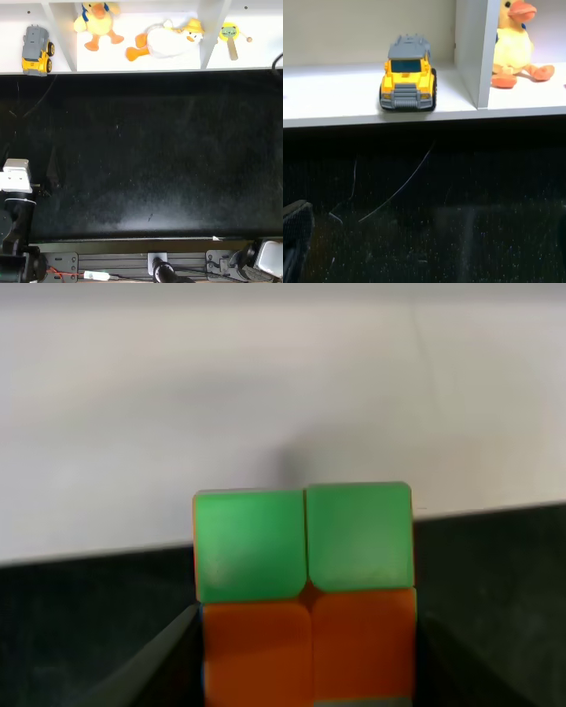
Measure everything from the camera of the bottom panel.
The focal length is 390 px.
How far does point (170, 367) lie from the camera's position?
22.4 centimetres

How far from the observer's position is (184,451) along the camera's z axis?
0.211m

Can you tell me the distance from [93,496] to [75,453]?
2.5 centimetres

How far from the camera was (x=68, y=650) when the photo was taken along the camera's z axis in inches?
10.45

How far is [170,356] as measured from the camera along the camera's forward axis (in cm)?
22.6

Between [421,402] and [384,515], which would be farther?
[421,402]

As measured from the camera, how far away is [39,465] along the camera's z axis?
20.3 centimetres

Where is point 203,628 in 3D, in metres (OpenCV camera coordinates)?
(-0.017, 0.028, 0.082)

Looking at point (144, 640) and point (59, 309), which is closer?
point (59, 309)

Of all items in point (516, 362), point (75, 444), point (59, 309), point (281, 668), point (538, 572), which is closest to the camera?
point (281, 668)

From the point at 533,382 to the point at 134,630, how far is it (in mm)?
319

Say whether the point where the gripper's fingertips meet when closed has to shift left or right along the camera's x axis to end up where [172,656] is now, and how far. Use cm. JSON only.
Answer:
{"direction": "left", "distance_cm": 2.8}

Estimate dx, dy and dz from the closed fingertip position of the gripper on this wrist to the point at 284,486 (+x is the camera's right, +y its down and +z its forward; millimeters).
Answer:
(-6, -36, 112)

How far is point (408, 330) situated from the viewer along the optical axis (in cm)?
24.7

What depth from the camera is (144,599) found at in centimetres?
27.8

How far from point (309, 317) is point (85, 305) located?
131 millimetres

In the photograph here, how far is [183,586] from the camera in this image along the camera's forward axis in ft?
0.924

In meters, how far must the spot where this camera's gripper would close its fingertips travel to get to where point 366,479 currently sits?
0.130

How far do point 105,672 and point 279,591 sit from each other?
237 mm

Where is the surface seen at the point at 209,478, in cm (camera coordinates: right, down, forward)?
(-3.8, -0.9, 20.8)

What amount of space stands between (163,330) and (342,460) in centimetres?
12.9

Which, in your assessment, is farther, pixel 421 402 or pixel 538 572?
pixel 538 572

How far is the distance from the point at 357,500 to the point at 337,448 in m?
0.140

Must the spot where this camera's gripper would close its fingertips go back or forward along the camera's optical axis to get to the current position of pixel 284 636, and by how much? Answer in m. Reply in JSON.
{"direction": "back", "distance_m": 0.018}

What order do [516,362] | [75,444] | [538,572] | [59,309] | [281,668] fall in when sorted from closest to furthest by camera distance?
1. [281,668]
2. [75,444]
3. [59,309]
4. [516,362]
5. [538,572]

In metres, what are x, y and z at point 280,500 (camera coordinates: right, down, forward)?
(0.000, 0.001, 0.084)

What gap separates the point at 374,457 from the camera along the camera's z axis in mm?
220
